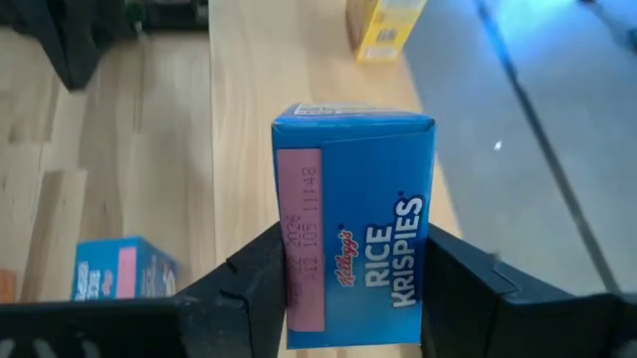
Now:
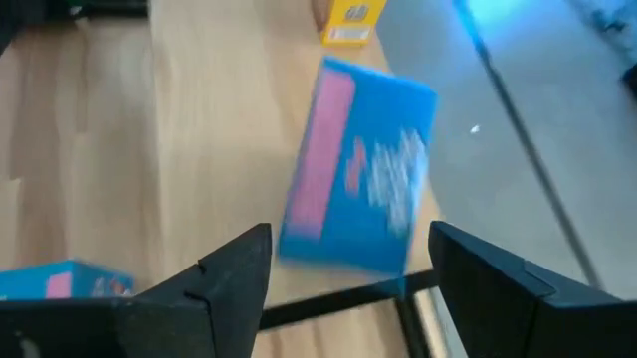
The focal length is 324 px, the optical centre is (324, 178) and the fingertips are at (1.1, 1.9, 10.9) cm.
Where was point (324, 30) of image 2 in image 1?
[358, 49]
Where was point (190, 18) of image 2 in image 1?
[244, 37]
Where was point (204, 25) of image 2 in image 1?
[254, 43]
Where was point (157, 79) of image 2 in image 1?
[214, 91]
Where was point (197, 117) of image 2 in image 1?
[245, 125]
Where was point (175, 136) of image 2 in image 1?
[226, 143]
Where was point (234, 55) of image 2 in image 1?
[279, 70]
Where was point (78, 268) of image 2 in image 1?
[141, 243]
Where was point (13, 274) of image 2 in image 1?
[91, 245]
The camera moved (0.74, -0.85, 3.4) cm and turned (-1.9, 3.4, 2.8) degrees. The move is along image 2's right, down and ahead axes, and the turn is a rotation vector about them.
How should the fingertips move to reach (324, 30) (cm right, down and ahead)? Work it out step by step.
In image 1: (358, 49)
Lens distortion: small
Corrected for the turn = (358, 49) rotated by (1.9, -3.4, -2.8) degrees = (332, 36)
Shift in x = 332 - 324 = 8 px, too small to triangulate
Estimated depth ≈ 28.0 cm
Right of the camera = (x - centre x) * depth / focal length = (324 - 324) * 28.0 / 324 = 0.0 cm
Down from the camera = (y - centre y) * depth / focal length = (30 - 178) * 28.0 / 324 = -12.8 cm
From the fingertips = (right, down, depth) - fingertips = (0.0, -12.8, 28.0) - (1.1, 1.9, 10.9) = (-1.1, -14.7, 17.1) cm
Is that point where the fingertips would close? no
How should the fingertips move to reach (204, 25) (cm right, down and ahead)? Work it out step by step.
In image 1: (254, 43)
Lens distortion: small
Corrected for the turn = (254, 43) rotated by (1.9, -3.4, -2.8) degrees = (225, 32)
Shift in x = 225 - 204 = 21 px
Pixels from centre = 225 - 324 = -99 px
Depth = (focal length * move right - pixels from centre * move ahead) / shift = (324 * 0.74 - (-99) * 3.4) / 21 = (239.76 - (-336.6)) / 21 = 576.36 / 21 = 27.4 cm
Right of the camera ≈ -10.3 cm
Down from the camera ≈ -13.1 cm
From the fingertips = (right, down, depth) - fingertips = (-10.3, -13.1, 27.4) - (1.1, 1.9, 10.9) = (-11.4, -15.0, 16.5) cm
Is that point where the fingertips would close? no
